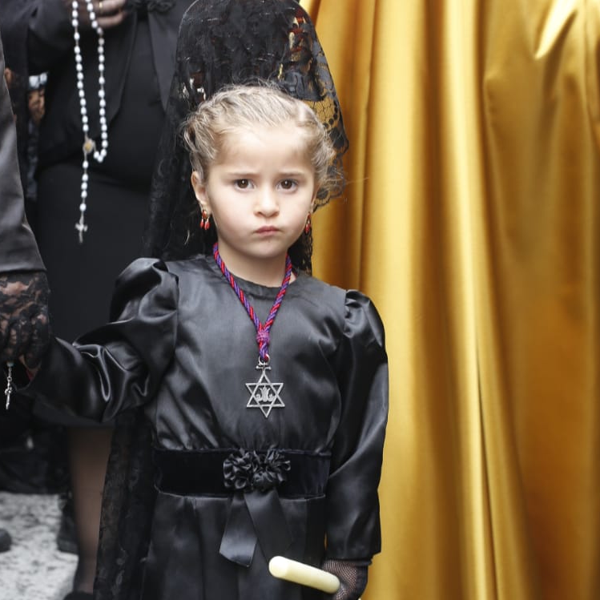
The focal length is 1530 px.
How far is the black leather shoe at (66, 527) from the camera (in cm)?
476.6
